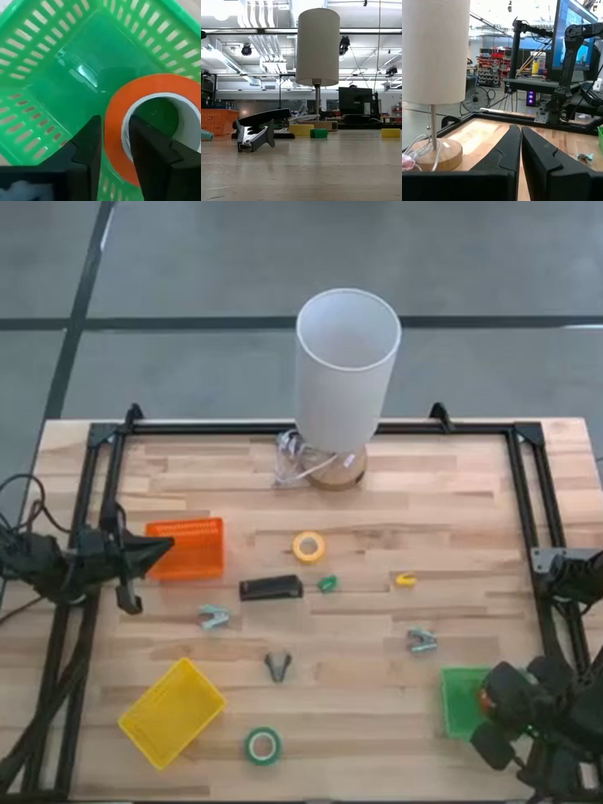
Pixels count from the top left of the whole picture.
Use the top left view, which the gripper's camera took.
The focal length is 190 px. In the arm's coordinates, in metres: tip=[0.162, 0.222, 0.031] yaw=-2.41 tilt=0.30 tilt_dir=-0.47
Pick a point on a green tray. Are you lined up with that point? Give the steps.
Green tray: at (18, 76)
Where the gripper would land: (119, 126)
Error right in the image ~ -0.078 m
Error up in the image ~ 0.028 m
Image right, in the arm's axes = (cos(yaw), sin(yaw)) = (cos(-2.41), sin(-2.41)) = (-0.744, -0.668)
Image up, in the arm's axes = (-sin(yaw), cos(yaw)) = (0.668, -0.744)
Move = error right * image right + error up * image up = -0.078 * (-0.744, -0.668) + 0.028 * (0.668, -0.744) = (0.077, 0.031) m
Goal = tip + move = (0.162, 0.222) + (0.077, 0.031) = (0.239, 0.253) m
Length of the move = sqrt(0.077**2 + 0.031**2) = 0.083 m
Lined up (within 0.02 m)? 0.083 >= 0.02, so no
